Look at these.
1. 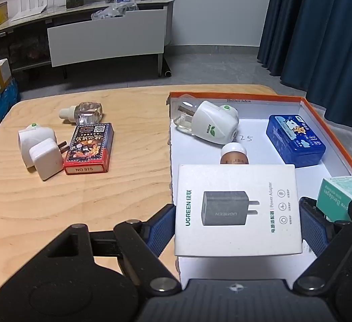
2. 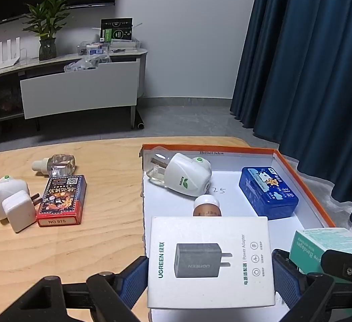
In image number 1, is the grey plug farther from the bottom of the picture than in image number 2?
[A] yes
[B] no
[A] yes
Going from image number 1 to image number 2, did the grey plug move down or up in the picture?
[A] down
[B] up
[A] down
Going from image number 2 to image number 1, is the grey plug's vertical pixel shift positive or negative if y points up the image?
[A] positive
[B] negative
[A] positive
